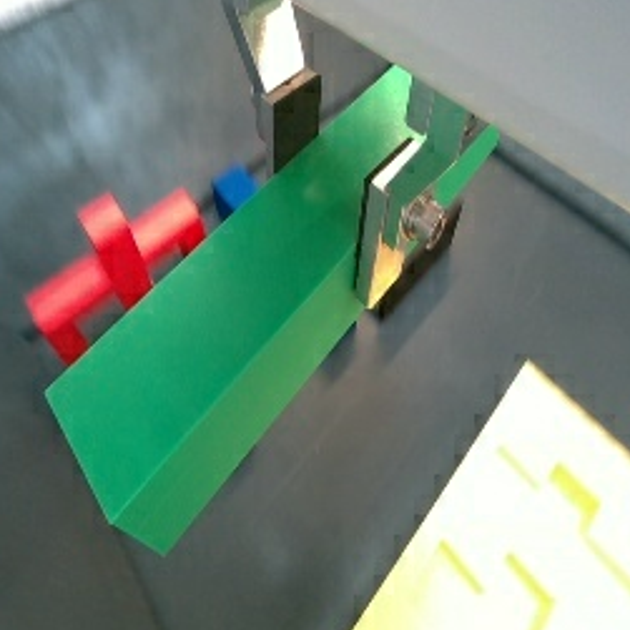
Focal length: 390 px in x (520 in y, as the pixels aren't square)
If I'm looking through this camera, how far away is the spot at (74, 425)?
Its depth is about 9.9 cm.
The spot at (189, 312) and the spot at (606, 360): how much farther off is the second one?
It's 27.5 cm deeper.
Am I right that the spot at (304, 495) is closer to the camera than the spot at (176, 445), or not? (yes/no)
no
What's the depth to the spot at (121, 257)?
Depth: 34.0 cm.
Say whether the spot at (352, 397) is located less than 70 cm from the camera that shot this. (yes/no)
yes
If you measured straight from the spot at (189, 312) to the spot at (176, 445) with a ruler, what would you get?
I'd say 3.0 cm.
